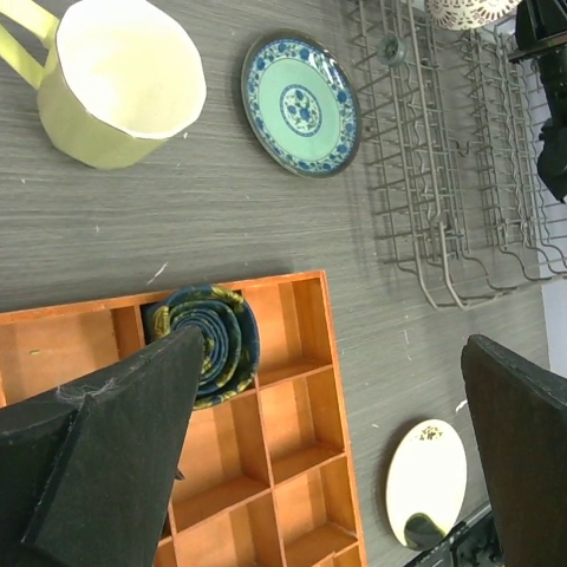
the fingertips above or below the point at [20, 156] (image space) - below
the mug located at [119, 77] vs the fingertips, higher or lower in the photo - higher
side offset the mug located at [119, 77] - left by 15.3 cm
